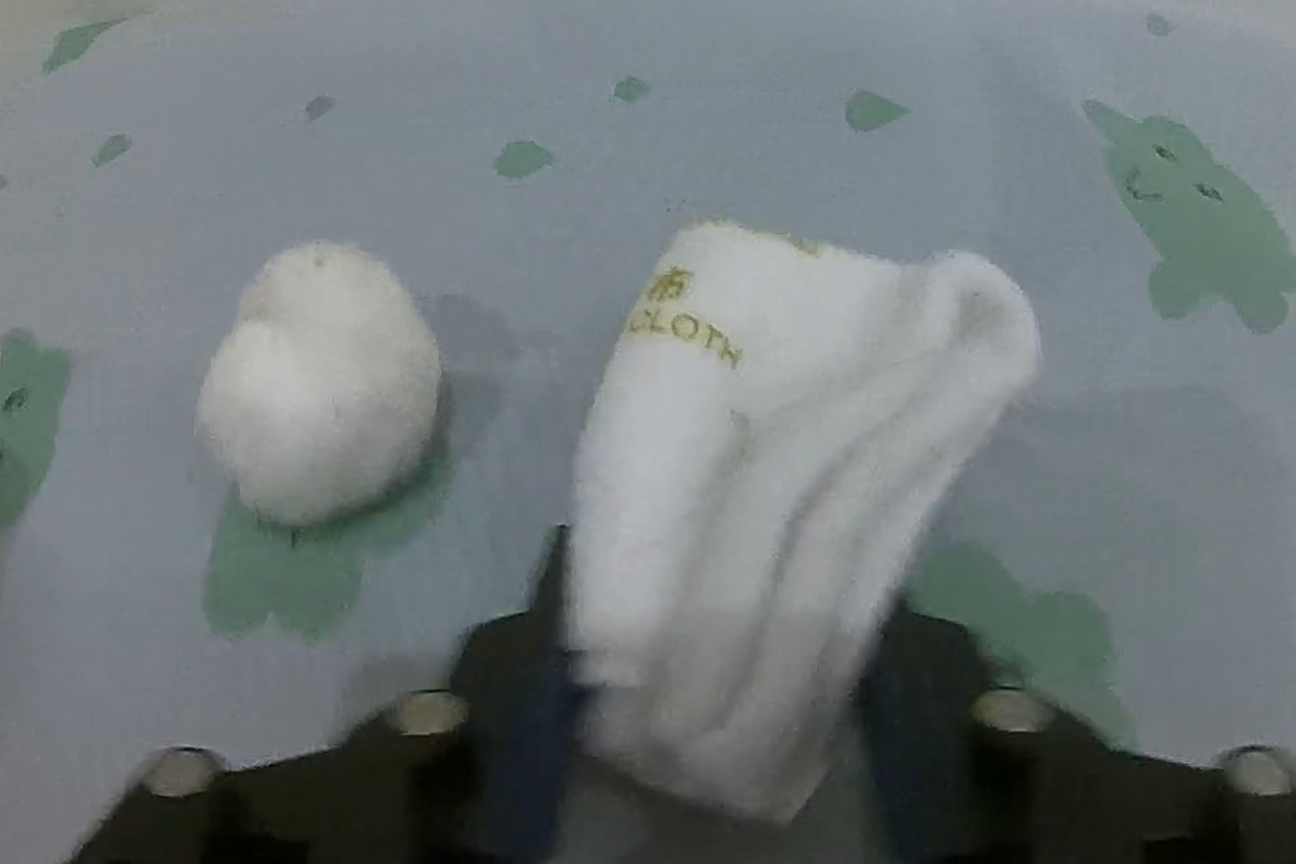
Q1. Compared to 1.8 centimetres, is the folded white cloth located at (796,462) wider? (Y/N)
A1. Y.

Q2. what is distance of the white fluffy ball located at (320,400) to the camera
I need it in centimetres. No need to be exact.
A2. Approximately 11 centimetres.

